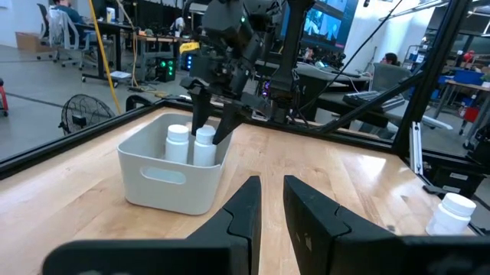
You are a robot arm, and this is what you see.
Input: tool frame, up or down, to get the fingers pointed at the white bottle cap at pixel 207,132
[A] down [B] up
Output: A
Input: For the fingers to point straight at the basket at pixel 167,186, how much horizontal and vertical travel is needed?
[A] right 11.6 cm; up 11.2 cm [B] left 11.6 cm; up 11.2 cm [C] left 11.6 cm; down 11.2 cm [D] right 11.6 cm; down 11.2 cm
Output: C
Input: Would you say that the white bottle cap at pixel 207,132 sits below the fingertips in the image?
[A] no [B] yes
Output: A
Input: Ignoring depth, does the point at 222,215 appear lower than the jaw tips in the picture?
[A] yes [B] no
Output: A
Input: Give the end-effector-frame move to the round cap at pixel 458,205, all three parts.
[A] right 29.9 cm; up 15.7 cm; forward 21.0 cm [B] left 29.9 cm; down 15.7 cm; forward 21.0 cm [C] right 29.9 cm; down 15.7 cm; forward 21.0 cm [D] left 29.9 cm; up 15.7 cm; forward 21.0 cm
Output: C
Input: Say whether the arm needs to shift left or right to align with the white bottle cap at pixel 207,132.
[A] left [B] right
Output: A
